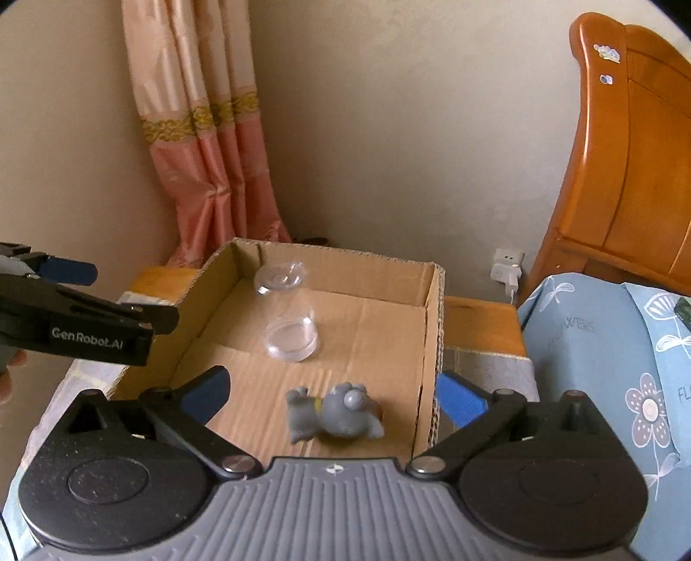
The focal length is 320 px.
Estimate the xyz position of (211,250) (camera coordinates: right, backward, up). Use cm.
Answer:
(-26.9, -66.7, 10.0)

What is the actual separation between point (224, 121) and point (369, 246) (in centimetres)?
55.6

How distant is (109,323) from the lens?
106 millimetres

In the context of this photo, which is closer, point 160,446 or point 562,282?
point 160,446

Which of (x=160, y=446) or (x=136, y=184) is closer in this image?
(x=160, y=446)

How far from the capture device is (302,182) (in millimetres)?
865

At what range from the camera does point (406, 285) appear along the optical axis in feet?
1.164

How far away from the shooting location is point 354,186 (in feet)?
2.724

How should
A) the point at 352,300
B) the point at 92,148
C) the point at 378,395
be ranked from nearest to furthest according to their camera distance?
the point at 378,395 → the point at 352,300 → the point at 92,148

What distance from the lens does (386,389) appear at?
28.6 cm

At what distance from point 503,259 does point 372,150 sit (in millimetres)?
470

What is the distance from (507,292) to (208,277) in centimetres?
79.1

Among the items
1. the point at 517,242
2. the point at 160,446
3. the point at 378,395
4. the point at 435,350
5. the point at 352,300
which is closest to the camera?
the point at 160,446

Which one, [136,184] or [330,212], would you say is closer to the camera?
[136,184]

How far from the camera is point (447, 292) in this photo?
96.5cm

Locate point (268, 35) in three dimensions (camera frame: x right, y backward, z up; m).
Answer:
(-0.164, -0.594, 0.653)

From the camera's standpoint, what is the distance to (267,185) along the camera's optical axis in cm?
69.2

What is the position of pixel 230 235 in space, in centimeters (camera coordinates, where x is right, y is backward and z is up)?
(-22.0, -65.4, 12.9)

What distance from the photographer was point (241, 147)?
0.603m

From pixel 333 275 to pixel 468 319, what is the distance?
0.562ft

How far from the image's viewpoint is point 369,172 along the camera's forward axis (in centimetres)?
79.1

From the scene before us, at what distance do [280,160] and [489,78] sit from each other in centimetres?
59.1

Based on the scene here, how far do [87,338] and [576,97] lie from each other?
2.918ft
